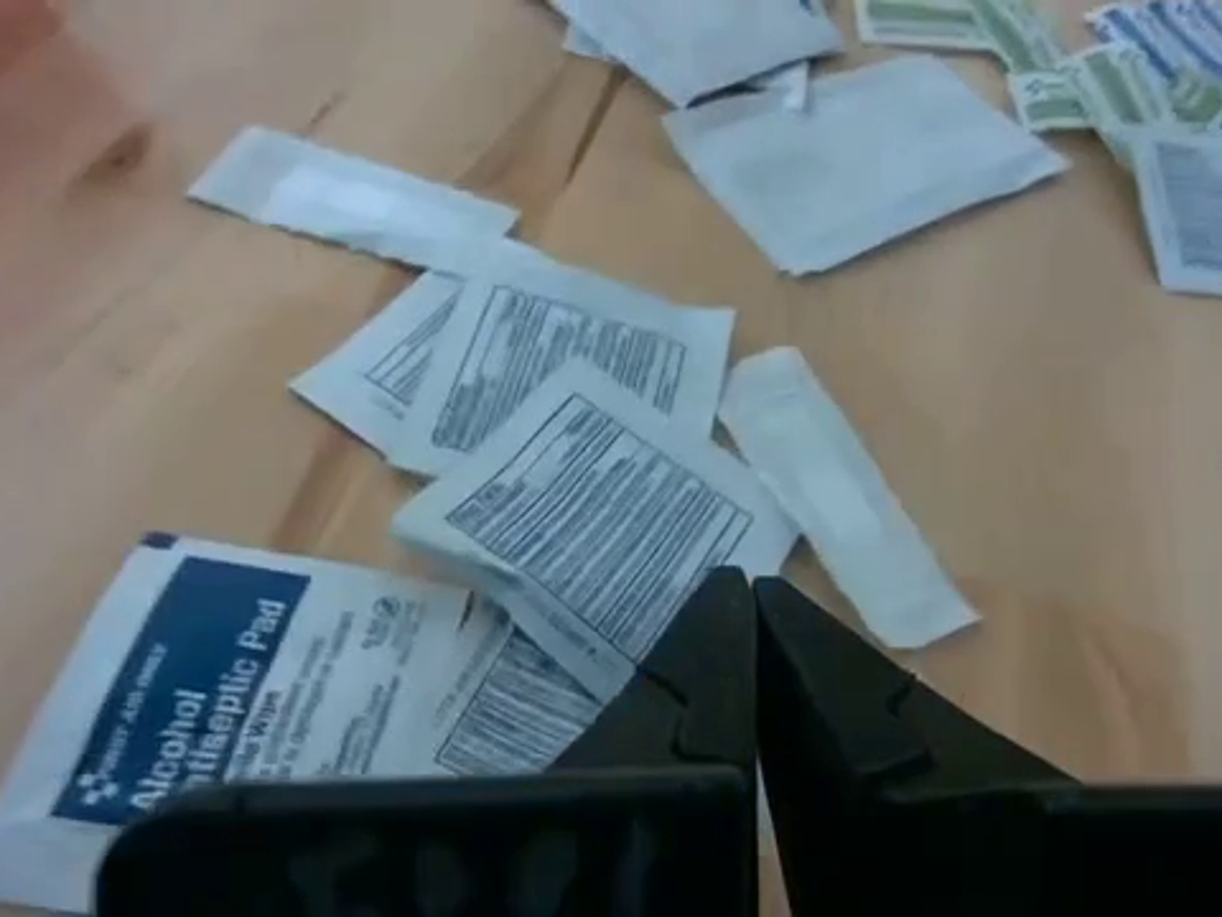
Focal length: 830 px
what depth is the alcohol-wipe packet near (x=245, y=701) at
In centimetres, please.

About 11.0 centimetres

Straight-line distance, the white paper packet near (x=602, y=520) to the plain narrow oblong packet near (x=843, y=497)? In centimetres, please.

About 4.2 centimetres

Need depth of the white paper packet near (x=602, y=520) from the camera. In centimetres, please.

About 13.2 centimetres

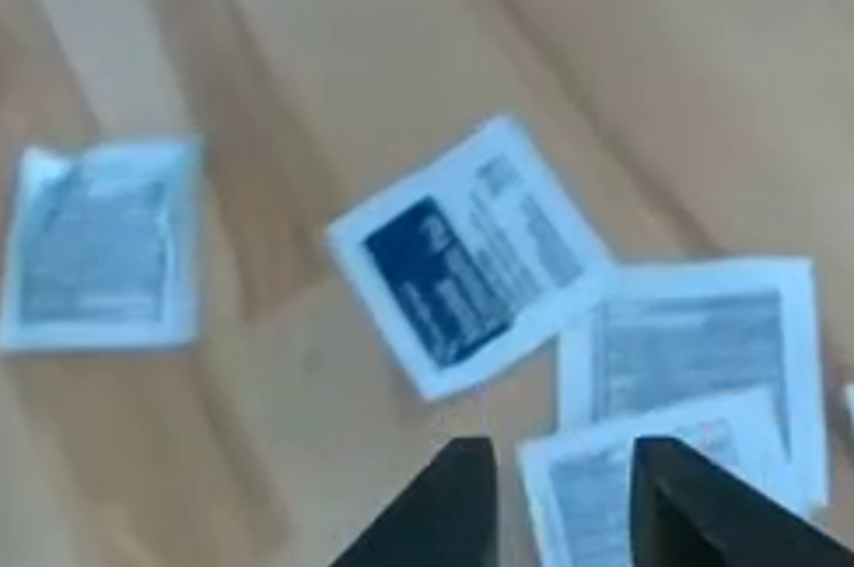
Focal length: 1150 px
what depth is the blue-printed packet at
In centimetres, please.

About 24.3 centimetres

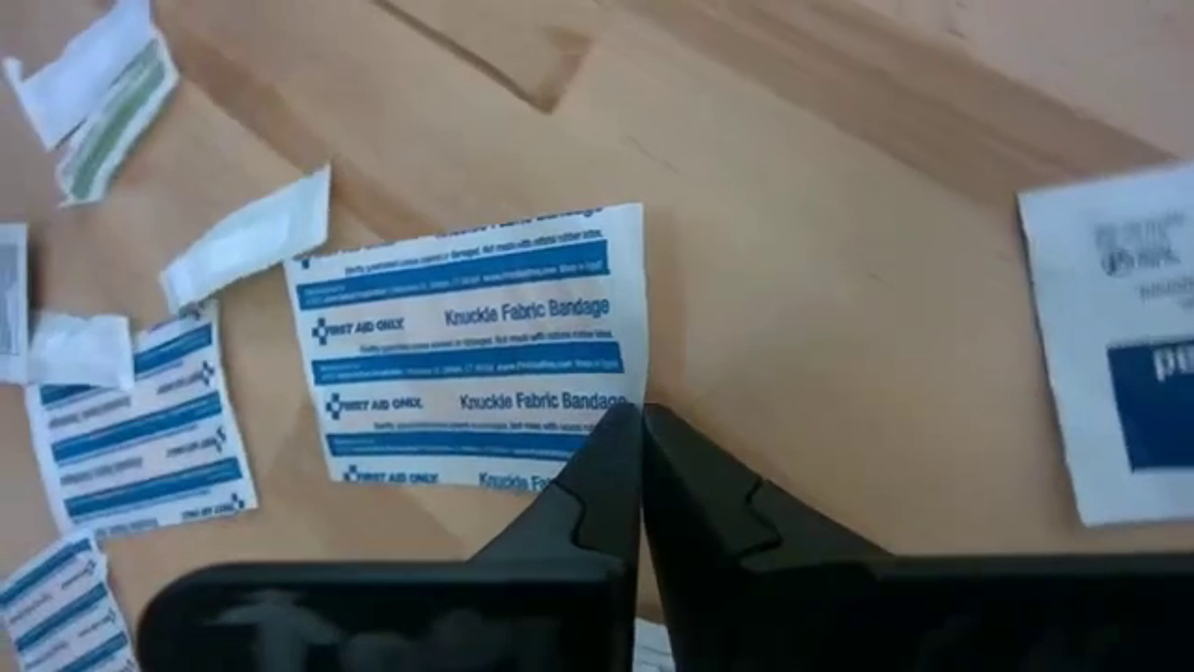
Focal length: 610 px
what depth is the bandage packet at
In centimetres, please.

About 13.1 centimetres

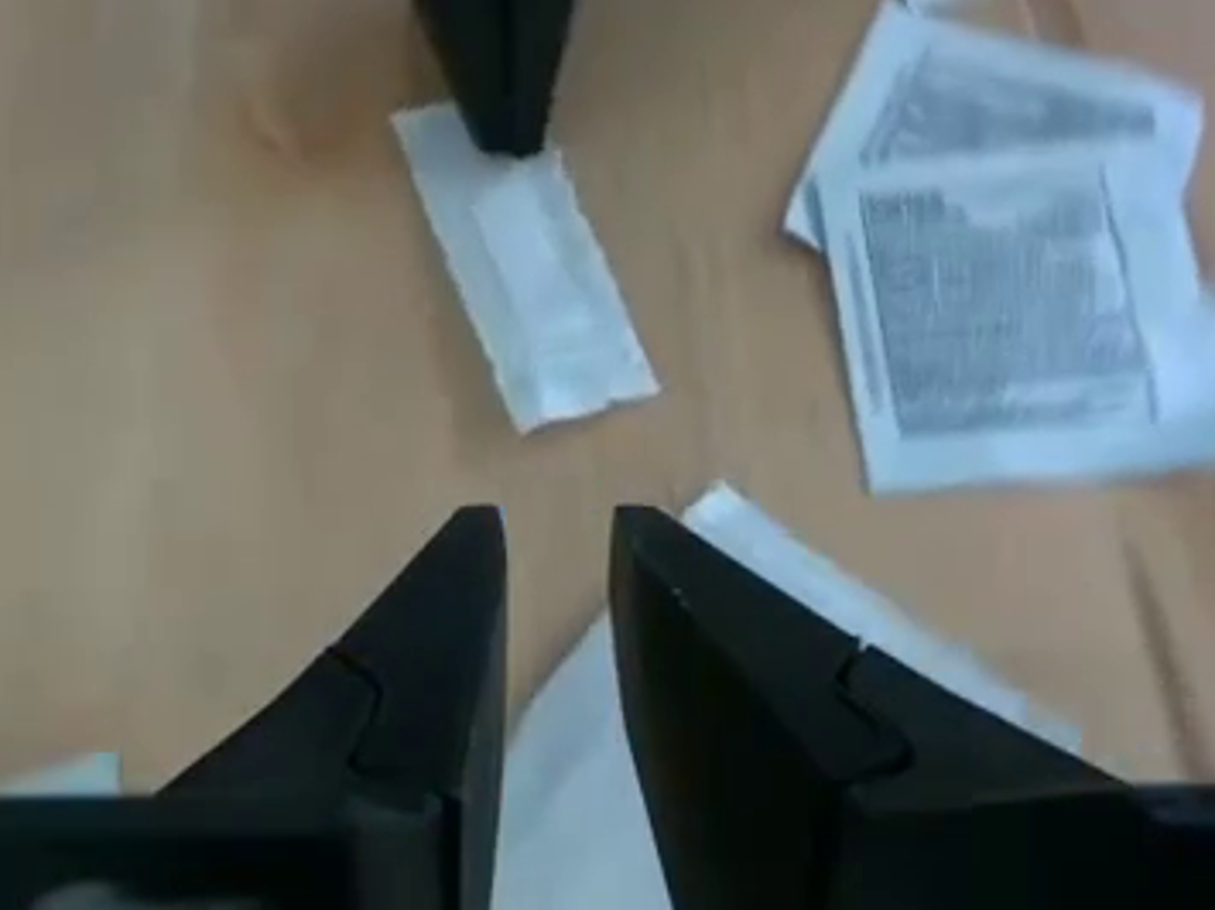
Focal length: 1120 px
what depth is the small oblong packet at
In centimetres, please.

About 16.8 centimetres

